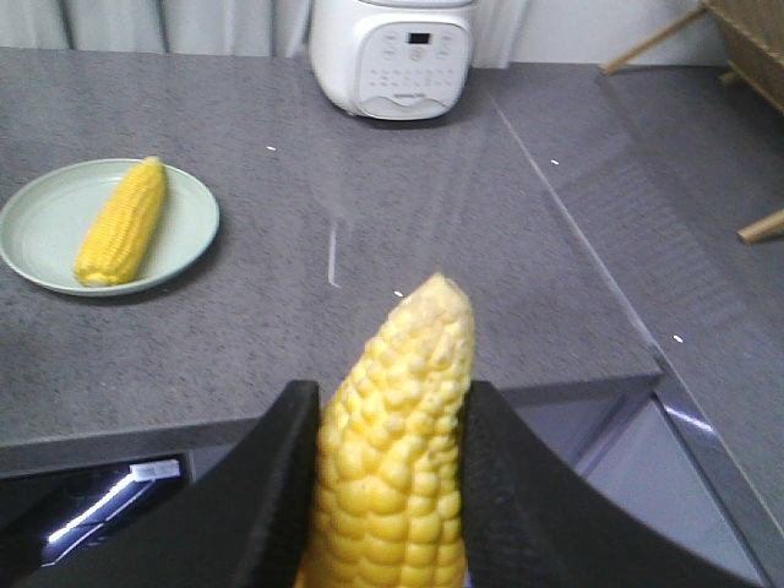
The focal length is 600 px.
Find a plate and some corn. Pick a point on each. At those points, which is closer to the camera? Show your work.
Plate: pixel (47, 219), depth ≈ 61.2 cm
Corn: pixel (385, 517), depth ≈ 9.4 cm
Compare the depths: 9.4 < 61.2
Closer: corn
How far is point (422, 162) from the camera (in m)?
0.798
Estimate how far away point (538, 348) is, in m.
0.597
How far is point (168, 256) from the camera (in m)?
0.593
